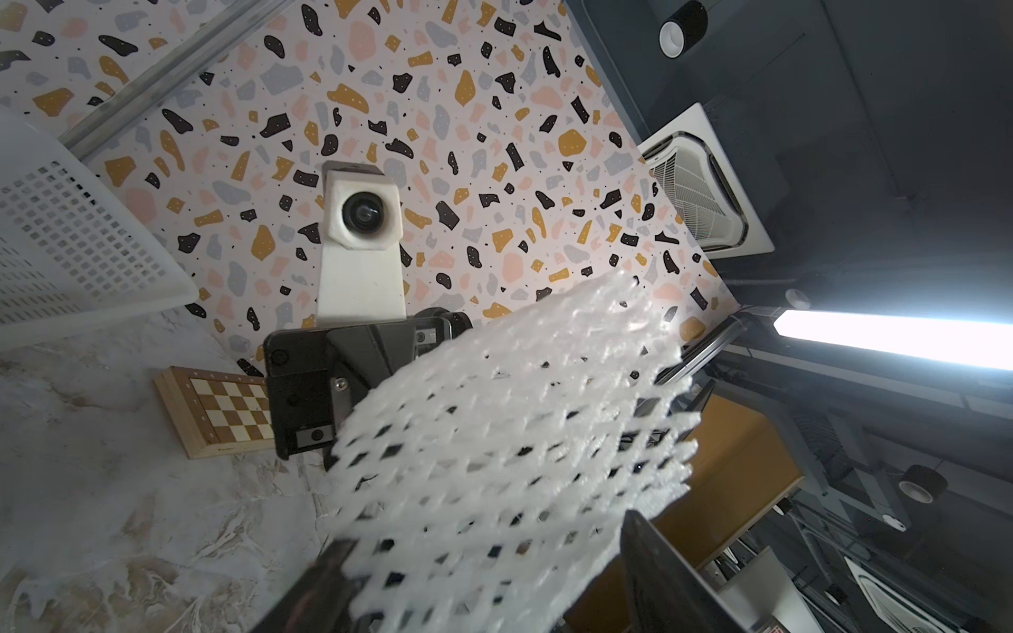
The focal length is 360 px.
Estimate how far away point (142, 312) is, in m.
0.389
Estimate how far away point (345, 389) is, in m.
0.179
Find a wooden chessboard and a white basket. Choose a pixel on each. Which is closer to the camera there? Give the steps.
Wooden chessboard: pixel (219, 410), depth ~ 50.0 cm
White basket: pixel (86, 269), depth ~ 45.3 cm
Depths: 45.3 < 50.0
Answer: white basket
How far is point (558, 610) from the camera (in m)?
0.080
